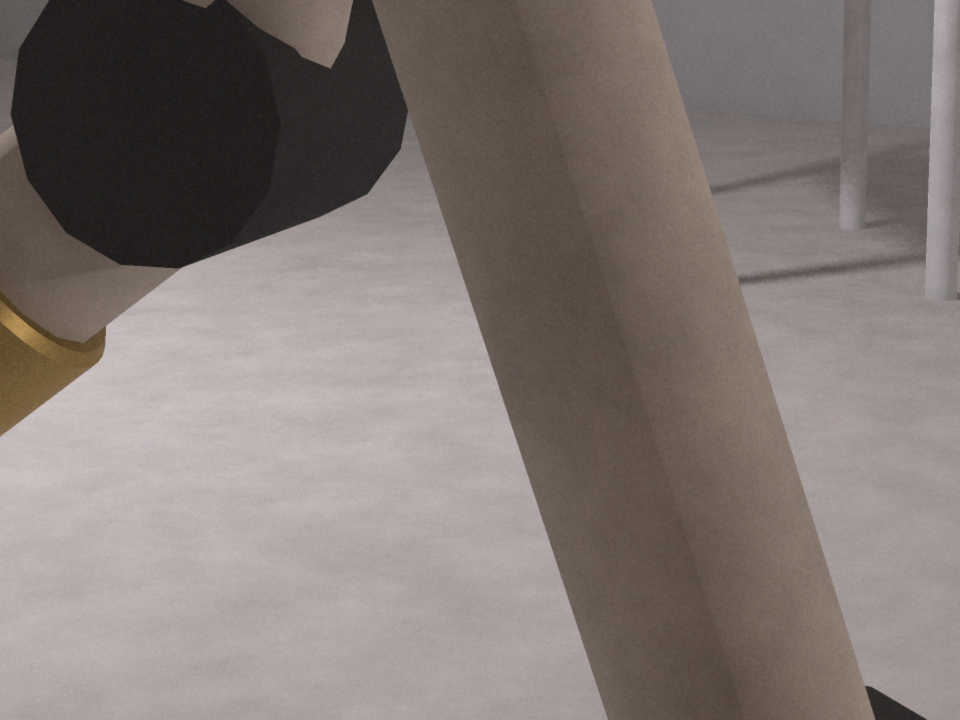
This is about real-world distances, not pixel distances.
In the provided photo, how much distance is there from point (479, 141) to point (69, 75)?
0.431ft

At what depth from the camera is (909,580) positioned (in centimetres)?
103.9

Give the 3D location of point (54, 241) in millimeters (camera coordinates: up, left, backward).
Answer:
(30, 109, -499)

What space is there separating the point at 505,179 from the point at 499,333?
3.5 centimetres

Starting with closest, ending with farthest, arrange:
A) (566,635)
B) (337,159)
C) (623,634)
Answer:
(623,634), (337,159), (566,635)

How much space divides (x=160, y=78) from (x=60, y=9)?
31 millimetres

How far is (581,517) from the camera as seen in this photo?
0.41 m

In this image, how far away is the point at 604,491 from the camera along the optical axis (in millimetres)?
409

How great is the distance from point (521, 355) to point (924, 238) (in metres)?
1.70

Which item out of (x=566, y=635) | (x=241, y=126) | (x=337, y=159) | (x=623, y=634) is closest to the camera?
(x=623, y=634)

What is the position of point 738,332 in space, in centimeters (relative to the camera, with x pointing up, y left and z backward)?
(0.6, -5.5, -41.5)

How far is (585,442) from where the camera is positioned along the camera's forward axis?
1.339ft

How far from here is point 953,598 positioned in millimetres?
1011

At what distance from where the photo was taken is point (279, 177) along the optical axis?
1.552 feet

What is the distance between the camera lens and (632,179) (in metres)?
0.40

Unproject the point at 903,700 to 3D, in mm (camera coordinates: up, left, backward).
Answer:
(-154, -192, -886)

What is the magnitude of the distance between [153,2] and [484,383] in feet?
3.33

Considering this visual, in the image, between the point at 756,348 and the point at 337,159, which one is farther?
the point at 337,159

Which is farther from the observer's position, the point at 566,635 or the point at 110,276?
the point at 566,635

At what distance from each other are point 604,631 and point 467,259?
8.5 cm

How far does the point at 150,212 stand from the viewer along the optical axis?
0.48 metres

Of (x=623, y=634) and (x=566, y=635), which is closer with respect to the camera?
(x=623, y=634)

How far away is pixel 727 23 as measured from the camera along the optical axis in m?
3.20
